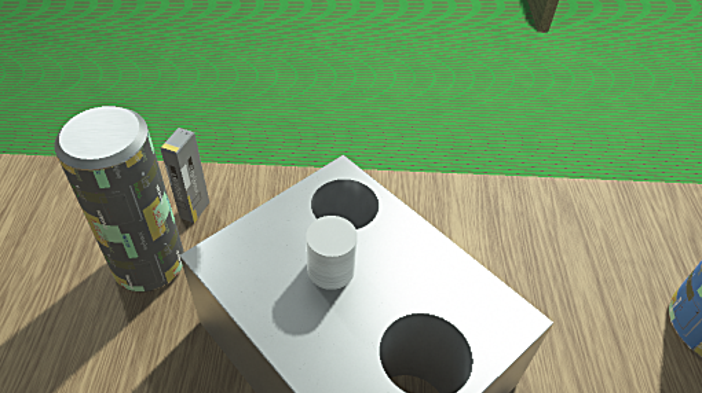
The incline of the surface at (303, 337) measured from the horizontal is 0 degrees.
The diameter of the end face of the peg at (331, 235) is 2.8 cm.
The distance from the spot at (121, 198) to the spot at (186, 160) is 8.3 cm.
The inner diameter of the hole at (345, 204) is 4.3 cm.
